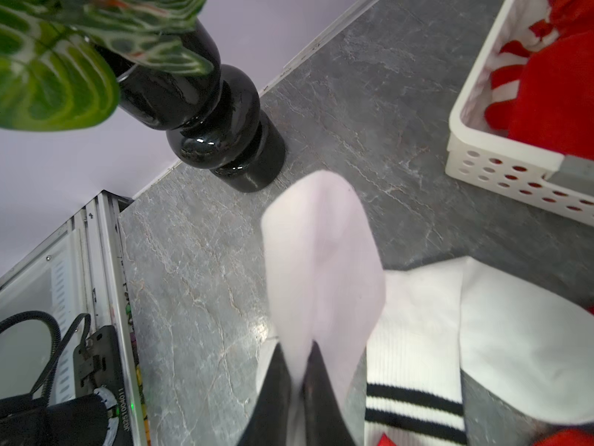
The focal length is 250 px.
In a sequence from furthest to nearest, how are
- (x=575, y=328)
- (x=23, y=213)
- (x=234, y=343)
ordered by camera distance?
(x=23, y=213)
(x=234, y=343)
(x=575, y=328)

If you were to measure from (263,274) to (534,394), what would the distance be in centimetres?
23.7

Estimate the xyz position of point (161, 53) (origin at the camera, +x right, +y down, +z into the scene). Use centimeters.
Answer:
(-5.8, -6.7, 10.3)

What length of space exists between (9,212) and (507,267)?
25.98 inches

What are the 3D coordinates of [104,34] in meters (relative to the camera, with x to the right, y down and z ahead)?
(-0.070, -0.064, 0.087)

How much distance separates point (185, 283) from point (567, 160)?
36.0 cm

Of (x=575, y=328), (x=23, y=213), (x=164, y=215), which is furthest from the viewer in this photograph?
(x=23, y=213)

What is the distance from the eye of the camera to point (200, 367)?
281 millimetres

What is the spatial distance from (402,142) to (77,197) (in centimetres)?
51.6

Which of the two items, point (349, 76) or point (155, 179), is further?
point (155, 179)

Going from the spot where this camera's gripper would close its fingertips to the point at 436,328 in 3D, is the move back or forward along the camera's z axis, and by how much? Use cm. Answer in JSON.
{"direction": "forward", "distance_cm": 11.8}

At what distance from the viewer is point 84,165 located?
0.384 meters

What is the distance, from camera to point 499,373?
0.194 metres

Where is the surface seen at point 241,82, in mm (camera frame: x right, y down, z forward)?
(-53, -125, 234)

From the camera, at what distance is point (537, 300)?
7.76 inches

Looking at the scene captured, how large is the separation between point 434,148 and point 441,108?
44mm

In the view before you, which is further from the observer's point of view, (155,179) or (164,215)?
(155,179)

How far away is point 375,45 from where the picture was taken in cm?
31.2

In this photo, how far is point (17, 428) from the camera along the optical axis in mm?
208

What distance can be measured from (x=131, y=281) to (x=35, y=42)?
336 mm

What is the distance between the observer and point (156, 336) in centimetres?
31.3

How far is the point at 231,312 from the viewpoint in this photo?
0.285 metres

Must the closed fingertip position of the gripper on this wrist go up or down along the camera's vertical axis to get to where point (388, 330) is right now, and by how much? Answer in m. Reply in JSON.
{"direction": "down", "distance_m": 0.040}

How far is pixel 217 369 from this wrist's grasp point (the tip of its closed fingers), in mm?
220

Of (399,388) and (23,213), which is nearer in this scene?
(399,388)

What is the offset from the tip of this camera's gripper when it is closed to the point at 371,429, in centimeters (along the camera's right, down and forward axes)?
(6.3, 11.0, 11.6)

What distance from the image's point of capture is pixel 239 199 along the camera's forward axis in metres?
0.322
